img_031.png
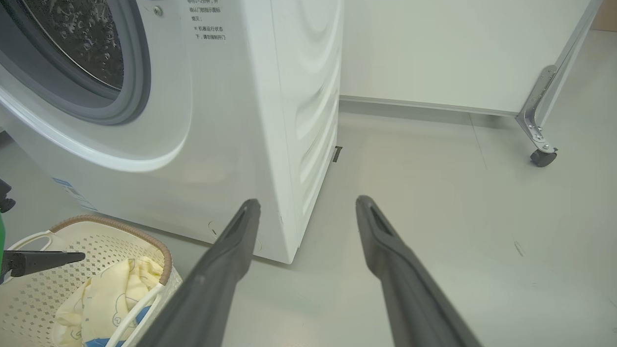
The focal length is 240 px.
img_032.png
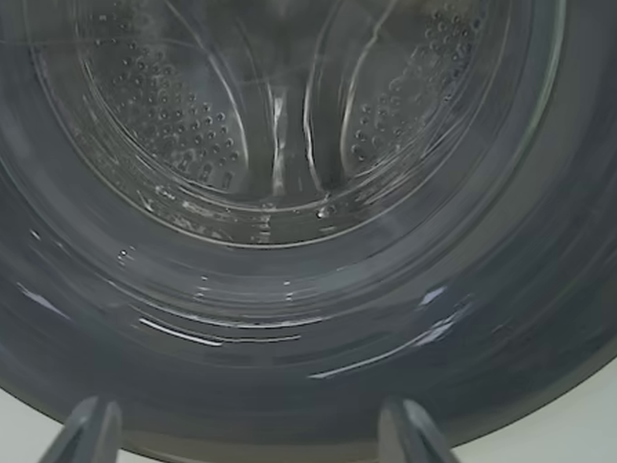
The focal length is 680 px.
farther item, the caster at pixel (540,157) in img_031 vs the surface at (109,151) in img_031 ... The caster at pixel (540,157) in img_031
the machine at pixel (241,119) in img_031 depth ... 25 centimeters
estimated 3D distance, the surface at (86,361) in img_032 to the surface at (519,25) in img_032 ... 29 centimeters
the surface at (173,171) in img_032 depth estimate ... 41 centimeters
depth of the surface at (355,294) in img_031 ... 45 centimeters
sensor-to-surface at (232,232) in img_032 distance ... 43 centimeters
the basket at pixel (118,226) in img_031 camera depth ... 42 centimeters
